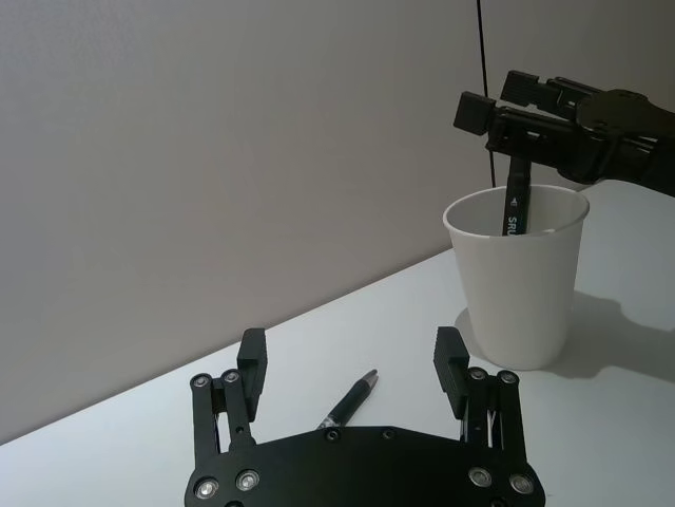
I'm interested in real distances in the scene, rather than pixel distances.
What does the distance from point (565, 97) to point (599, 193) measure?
331 mm

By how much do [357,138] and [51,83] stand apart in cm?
24.9

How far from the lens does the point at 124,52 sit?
0.304 metres

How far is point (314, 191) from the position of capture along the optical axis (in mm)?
403

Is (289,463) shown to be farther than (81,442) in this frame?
No

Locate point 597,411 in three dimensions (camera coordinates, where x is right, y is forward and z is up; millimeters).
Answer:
(160, 251, -95)

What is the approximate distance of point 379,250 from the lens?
0.456 metres

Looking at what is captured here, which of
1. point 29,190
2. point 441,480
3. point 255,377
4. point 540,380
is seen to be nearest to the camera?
point 441,480

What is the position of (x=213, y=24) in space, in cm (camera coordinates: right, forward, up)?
(-9.6, 32.2, 18.0)

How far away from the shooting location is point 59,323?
1.140 feet

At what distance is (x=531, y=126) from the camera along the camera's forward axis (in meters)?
0.201

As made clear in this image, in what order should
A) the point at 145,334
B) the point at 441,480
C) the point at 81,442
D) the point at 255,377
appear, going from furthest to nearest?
the point at 145,334 → the point at 81,442 → the point at 255,377 → the point at 441,480

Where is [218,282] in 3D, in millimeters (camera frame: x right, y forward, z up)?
(-112, 394, -26)

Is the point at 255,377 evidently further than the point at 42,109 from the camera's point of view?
No

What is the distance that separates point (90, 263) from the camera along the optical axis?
34.2cm

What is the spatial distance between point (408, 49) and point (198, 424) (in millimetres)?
378

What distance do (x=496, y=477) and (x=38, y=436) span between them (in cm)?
40.5

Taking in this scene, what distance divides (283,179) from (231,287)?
0.116 metres

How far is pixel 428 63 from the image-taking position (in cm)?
40.6

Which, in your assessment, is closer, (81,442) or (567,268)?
(567,268)

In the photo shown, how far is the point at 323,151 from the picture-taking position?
15.45 inches

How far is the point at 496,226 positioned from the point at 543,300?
0.073 m

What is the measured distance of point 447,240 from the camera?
0.491 metres
